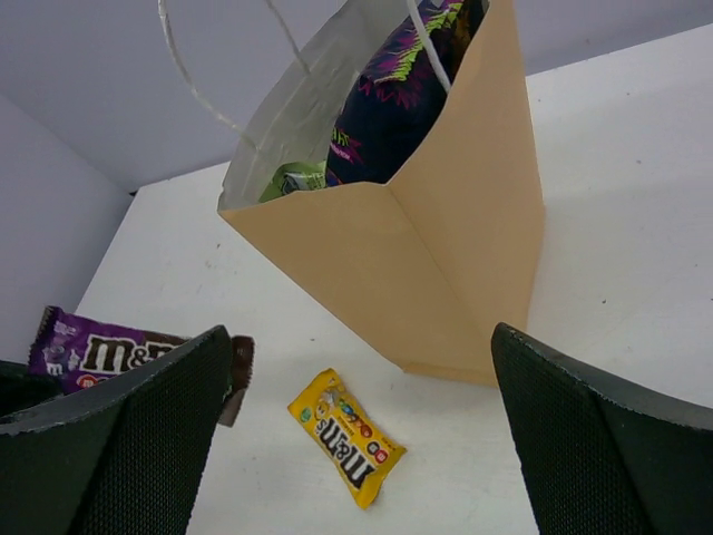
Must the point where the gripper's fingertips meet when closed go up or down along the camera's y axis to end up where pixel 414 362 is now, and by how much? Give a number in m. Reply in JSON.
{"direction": "down", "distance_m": 0.063}

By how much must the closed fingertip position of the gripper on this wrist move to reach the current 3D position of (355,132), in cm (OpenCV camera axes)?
(-0.4, -9.2, 8.0)

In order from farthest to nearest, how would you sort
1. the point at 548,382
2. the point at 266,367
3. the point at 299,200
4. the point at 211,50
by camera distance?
1. the point at 211,50
2. the point at 266,367
3. the point at 299,200
4. the point at 548,382

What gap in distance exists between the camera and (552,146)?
513 mm

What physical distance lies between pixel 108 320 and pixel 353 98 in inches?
26.79

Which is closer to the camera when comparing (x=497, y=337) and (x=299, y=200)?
(x=497, y=337)

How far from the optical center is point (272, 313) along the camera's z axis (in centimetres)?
56.9

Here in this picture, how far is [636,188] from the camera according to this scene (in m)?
0.44

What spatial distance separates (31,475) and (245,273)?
58.6 cm

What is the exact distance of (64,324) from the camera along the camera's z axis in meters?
0.26

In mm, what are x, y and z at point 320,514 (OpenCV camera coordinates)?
(-42, 224, 406)

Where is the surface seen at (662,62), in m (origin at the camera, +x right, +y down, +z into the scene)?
(0.350, -0.249, 0.510)

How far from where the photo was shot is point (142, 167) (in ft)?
2.93

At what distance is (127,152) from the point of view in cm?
86.0

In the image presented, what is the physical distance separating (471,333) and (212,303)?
43.8 cm

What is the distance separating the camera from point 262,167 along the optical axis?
0.29m

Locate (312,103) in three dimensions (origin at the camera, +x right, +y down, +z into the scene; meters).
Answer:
(-0.041, -0.131, 0.334)

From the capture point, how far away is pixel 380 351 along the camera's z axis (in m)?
0.40

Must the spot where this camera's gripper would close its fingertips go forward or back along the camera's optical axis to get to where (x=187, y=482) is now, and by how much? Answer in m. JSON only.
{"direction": "back", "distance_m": 0.035}

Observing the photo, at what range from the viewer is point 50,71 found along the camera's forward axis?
2.377ft

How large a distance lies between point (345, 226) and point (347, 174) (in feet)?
0.13

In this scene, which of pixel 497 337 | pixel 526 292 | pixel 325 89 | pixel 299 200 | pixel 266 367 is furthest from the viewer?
pixel 266 367

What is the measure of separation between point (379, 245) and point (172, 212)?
69.6 centimetres

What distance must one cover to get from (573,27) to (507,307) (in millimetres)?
441

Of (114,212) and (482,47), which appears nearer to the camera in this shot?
(482,47)

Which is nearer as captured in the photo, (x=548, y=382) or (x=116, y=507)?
(x=116, y=507)

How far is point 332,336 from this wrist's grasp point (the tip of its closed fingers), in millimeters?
364
